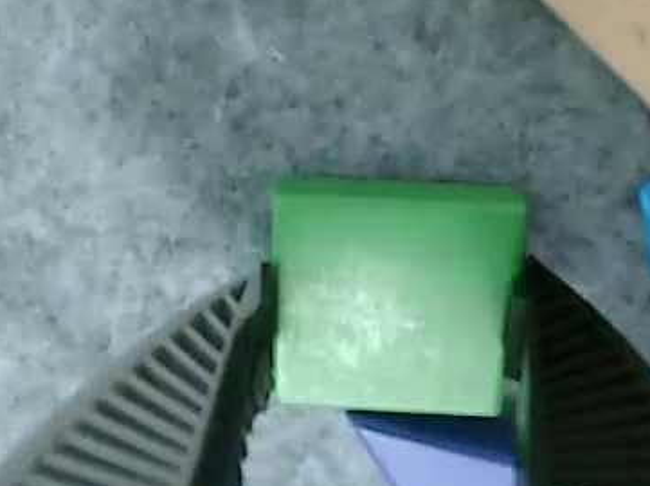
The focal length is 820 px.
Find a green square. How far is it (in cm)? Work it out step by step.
Position in the image: (397, 274)
Edges: (279, 291), (508, 301)
Span in the image = √((508 - 279)² + (301 - 291)²) = 229 px
True span ≈ 3.2 cm
Depth = focal length × true span / span in the image = 820 × 3.2 / 229 = 11.5 cm
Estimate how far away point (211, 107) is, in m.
0.12
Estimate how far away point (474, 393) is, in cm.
12.0
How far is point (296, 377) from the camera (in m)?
0.12
